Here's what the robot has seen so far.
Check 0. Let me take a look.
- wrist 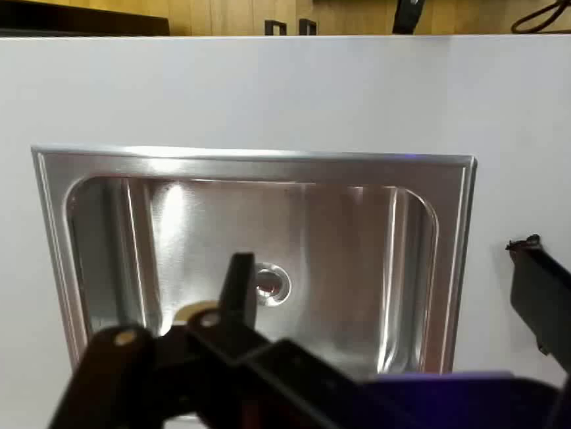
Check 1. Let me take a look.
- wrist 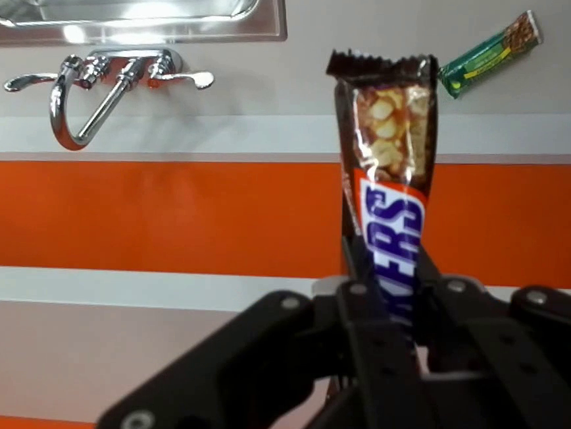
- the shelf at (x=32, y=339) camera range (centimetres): 33.0
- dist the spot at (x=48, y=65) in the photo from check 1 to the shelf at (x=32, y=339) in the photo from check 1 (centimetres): 58.5
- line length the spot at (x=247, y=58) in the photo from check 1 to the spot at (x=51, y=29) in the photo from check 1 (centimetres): 29.7
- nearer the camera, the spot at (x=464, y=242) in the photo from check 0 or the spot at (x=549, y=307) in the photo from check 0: spot at (x=549, y=307) in the photo from check 0
